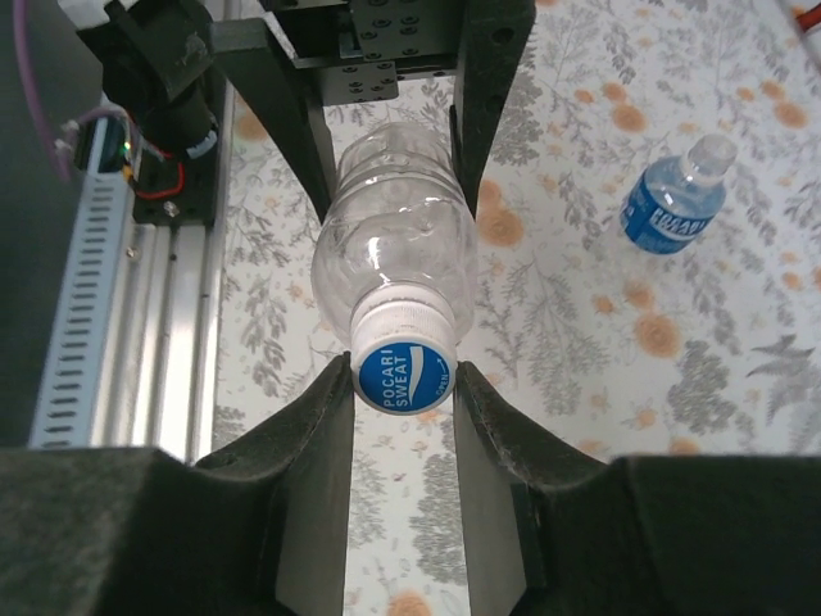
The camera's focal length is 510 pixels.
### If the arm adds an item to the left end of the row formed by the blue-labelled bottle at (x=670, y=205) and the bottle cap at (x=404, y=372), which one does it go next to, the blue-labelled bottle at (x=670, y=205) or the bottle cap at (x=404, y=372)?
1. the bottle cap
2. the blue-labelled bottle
1.

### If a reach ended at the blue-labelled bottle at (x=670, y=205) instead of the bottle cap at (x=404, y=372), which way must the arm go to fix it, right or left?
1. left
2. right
1.

